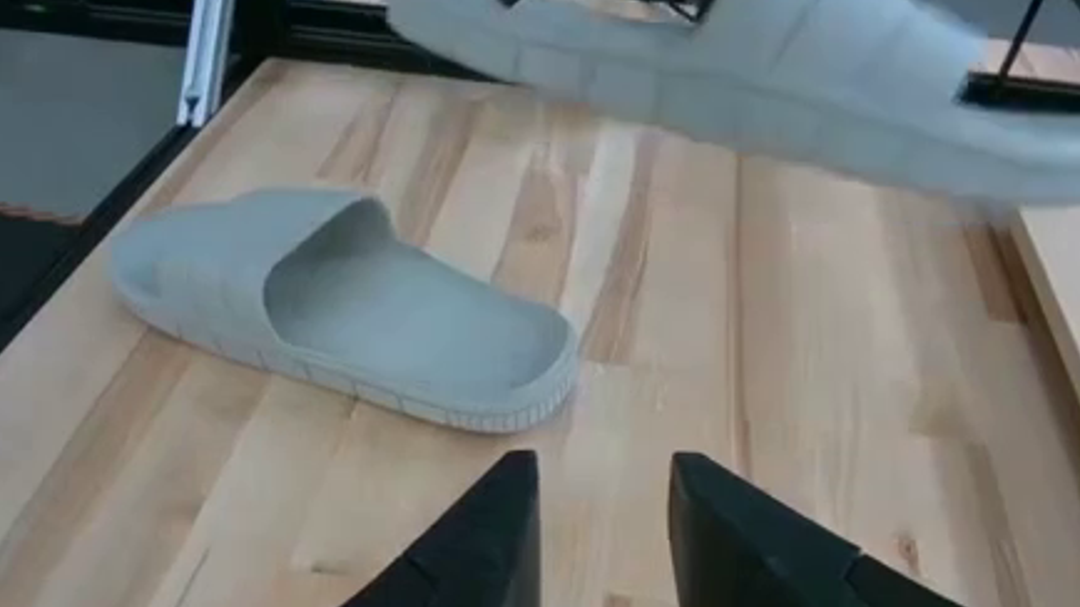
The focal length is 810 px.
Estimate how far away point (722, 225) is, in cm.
51.2
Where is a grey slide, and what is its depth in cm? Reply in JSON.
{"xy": [277, 274], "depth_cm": 39.0}
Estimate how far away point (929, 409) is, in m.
0.409
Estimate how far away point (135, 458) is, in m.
0.368
